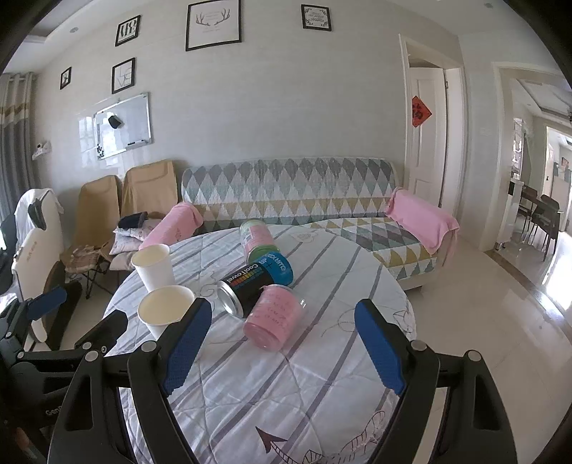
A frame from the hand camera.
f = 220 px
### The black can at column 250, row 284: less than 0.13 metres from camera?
no

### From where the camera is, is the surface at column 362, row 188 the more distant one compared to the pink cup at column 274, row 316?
yes

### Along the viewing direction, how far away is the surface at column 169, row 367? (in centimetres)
6.5

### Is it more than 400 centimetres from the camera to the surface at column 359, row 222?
no

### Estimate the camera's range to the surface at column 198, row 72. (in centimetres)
114.5

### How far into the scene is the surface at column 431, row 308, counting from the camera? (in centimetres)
116.2

